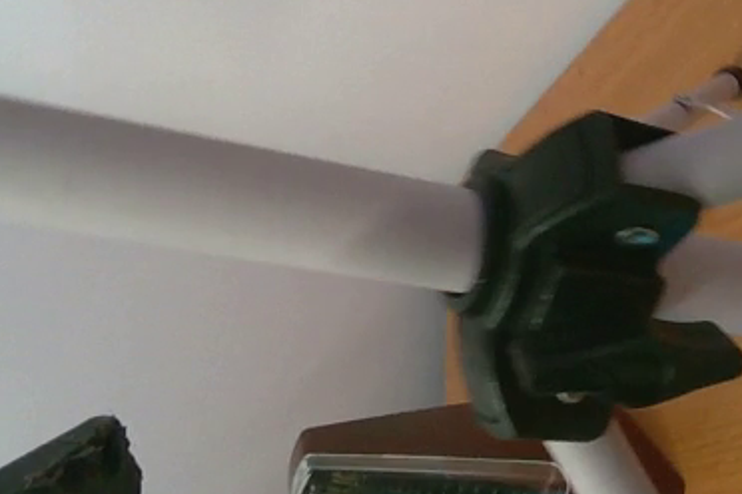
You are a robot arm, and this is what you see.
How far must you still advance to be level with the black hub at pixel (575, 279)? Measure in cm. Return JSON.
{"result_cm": 3.2}
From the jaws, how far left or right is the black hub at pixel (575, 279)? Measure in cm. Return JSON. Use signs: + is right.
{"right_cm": 1.8}
